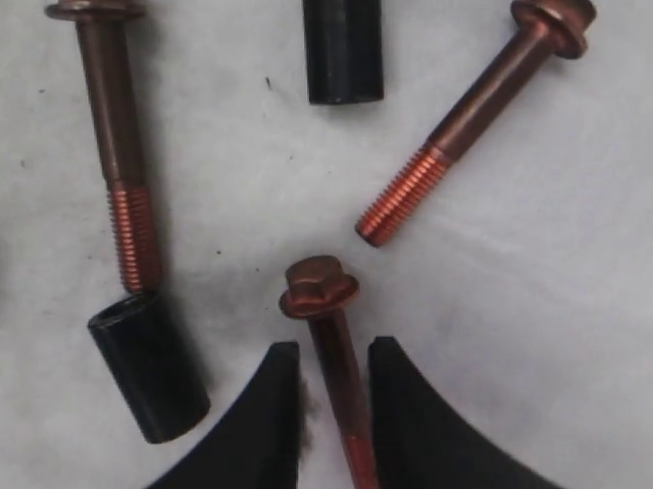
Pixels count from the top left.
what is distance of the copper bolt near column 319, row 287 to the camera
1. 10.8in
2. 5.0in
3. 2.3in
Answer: 2
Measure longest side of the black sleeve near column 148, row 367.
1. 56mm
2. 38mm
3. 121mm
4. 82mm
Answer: 2
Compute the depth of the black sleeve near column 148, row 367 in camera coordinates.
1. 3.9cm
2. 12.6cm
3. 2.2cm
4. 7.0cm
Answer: 2
